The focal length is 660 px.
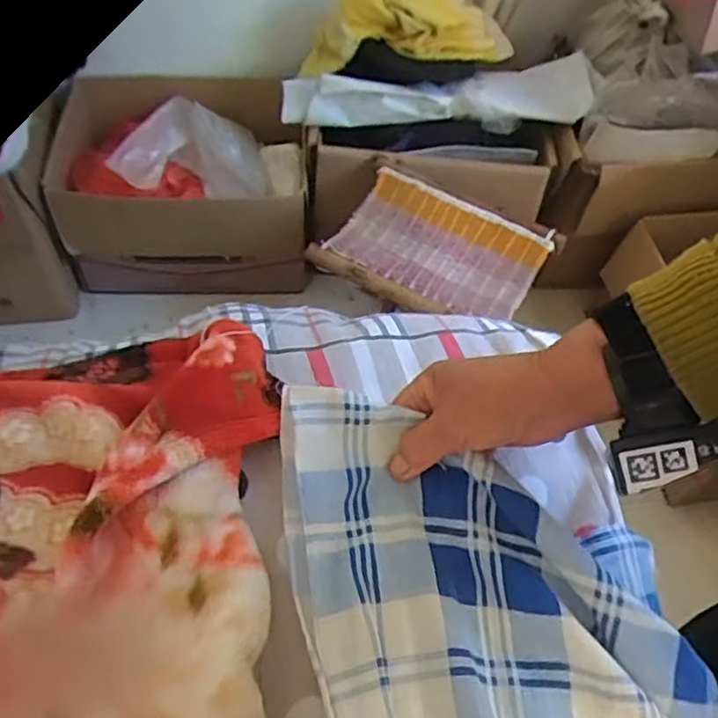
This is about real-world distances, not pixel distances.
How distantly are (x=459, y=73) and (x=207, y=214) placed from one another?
0.472 m

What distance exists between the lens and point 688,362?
1.070ft

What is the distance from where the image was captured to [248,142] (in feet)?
4.071

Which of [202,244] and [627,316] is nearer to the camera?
[627,316]

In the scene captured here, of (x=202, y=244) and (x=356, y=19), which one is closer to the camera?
(x=356, y=19)

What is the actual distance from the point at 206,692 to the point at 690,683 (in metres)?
0.277

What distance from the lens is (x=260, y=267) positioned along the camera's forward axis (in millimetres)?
1239

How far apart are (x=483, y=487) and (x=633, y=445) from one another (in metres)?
0.091

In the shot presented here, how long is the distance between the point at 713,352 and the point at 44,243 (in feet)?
3.367

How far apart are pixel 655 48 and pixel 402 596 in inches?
38.87

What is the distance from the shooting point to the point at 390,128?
1114mm

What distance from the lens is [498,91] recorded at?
109.1cm

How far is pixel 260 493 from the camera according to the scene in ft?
1.337

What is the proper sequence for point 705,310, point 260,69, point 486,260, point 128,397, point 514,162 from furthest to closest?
point 260,69 > point 514,162 > point 486,260 > point 128,397 > point 705,310

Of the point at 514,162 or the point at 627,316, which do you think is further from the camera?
the point at 514,162

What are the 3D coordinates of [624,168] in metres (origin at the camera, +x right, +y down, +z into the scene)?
(0.423, -0.304, 1.049)

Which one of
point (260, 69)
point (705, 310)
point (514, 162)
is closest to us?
point (705, 310)

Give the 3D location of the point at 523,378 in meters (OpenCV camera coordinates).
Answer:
(0.094, 0.011, 0.373)

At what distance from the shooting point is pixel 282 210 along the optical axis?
110.6 centimetres

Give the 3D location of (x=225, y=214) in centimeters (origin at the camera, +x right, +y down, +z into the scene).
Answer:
(-22.2, -24.1, 109.4)

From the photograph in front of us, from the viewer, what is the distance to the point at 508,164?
1.084 m

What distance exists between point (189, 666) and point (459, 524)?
17.0cm

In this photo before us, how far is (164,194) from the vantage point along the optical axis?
3.770 ft
